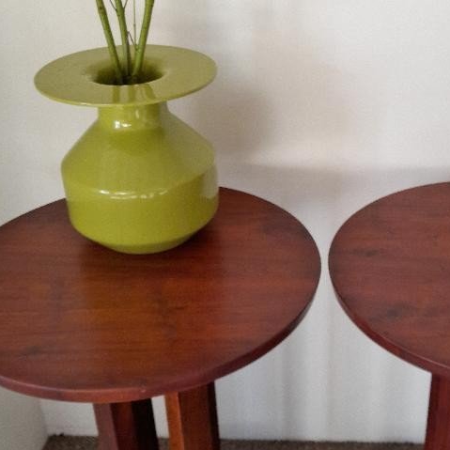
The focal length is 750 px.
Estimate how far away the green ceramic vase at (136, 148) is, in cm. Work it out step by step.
Opposite edges: (149, 45), (149, 253)
Actual size ≈ 32.9 cm
Size in pixels = 253 - 45 = 208 px
Depth = focal length · actual size / size in pixels = 750 · 32.9 / 208 = 118.6 cm
